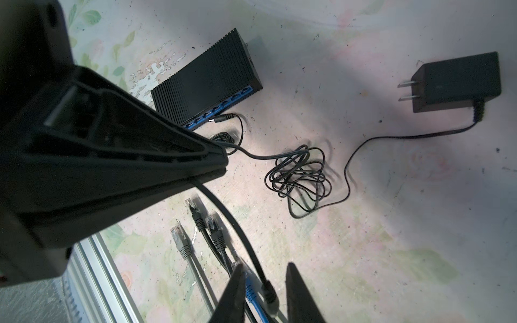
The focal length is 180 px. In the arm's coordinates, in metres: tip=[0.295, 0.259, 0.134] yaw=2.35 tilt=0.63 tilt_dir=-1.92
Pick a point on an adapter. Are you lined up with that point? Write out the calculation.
Adapter: at (455, 83)
Where the gripper would land if lowered vertically: (261, 273)
Gap right in the image: about 0.142 m
Gap up in the image: about 0.123 m
Image right, in the arm's axes = (cos(yaw), sin(yaw)) = (cos(2.35), sin(2.35)) = (-0.703, 0.711)
Image up, in the arm's axes = (-sin(yaw), cos(yaw)) = (-0.711, -0.703)
Move = gap right * image right + gap up * image up = 0.142 * (-0.703, 0.711) + 0.123 * (-0.711, -0.703) = (-0.187, 0.014) m
New position = tip + move = (0.295, 0.259) + (-0.187, 0.014) = (0.108, 0.273) m
Distance to move = sqrt((-0.187)^2 + 0.014^2) = 0.188 m
Lined up (within 0.02 m)? 0.188 >= 0.02, so no
